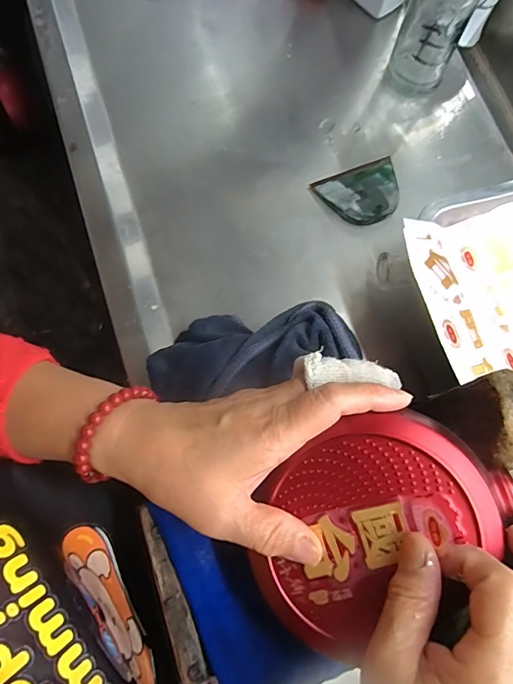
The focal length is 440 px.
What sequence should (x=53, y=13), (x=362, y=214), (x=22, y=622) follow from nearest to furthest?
1. (x=22, y=622)
2. (x=362, y=214)
3. (x=53, y=13)

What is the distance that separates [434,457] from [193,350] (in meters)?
0.179

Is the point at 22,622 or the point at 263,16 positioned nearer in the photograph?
the point at 22,622

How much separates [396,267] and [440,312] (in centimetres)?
7.8

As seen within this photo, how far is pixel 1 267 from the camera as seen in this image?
2.709 feet

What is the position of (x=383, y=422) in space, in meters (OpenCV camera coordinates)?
(0.068, 0.043, 0.227)

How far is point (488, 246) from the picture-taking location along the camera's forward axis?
0.352 metres

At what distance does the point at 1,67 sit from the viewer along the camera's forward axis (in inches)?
32.15

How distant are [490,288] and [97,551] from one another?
1.195 feet

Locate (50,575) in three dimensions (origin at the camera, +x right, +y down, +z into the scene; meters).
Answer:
(-0.116, 0.133, 0.242)

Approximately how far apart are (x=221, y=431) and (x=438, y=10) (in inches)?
19.93

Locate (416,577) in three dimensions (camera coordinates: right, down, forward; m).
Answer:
(0.074, 0.110, 0.192)

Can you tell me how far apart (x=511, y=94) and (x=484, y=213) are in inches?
9.64

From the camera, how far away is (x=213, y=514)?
21.1 cm

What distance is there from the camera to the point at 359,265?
0.405m

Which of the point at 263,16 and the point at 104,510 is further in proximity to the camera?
the point at 263,16

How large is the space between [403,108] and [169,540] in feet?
1.606

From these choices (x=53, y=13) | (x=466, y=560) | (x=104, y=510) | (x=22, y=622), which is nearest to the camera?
(x=466, y=560)

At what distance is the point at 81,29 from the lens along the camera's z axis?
1.560 feet

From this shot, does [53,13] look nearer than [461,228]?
No

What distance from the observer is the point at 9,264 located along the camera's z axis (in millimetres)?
824

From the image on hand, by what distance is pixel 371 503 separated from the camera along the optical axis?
0.221 metres

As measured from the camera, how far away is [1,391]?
0.857 feet
